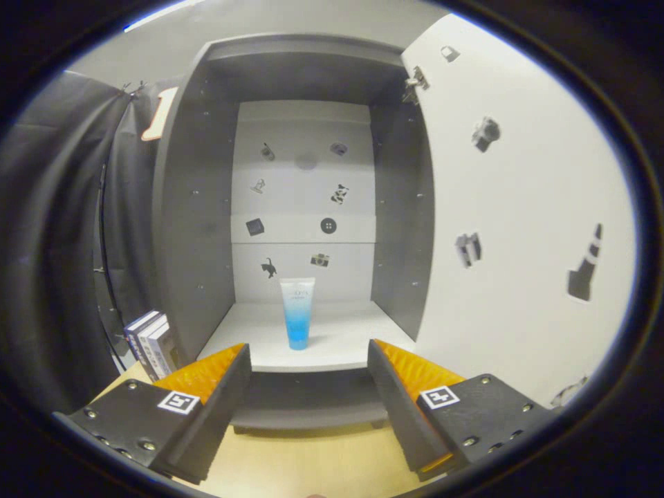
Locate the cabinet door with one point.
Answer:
(519, 228)

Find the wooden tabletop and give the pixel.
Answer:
[305,456]

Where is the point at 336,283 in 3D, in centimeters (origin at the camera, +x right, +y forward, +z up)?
(1.2, 55.1, -9.6)

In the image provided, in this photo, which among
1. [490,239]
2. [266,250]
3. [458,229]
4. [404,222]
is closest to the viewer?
[490,239]

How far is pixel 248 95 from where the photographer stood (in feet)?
1.43

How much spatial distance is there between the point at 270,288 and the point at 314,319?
0.509 ft

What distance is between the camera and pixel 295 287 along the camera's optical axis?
30.3 centimetres

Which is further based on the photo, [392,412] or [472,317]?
[472,317]

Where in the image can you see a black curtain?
(56, 228)

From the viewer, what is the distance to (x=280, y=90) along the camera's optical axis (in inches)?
16.79

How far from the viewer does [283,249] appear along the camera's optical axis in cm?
52.4

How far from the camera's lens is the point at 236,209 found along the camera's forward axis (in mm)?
500

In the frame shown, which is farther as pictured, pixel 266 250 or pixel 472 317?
pixel 266 250

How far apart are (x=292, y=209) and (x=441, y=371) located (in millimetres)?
493

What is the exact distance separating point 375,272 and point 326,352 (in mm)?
287

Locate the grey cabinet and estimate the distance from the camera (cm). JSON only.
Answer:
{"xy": [187, 228], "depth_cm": 26.6}

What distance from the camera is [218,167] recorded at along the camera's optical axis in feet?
1.26

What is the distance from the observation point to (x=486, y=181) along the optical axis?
0.19 m

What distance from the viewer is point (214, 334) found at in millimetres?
319

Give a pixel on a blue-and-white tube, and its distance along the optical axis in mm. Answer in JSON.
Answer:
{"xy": [297, 312], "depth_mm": 306}

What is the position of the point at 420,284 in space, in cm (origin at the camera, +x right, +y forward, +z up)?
(14.2, 33.6, -6.3)

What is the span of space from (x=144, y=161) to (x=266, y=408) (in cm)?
92.1
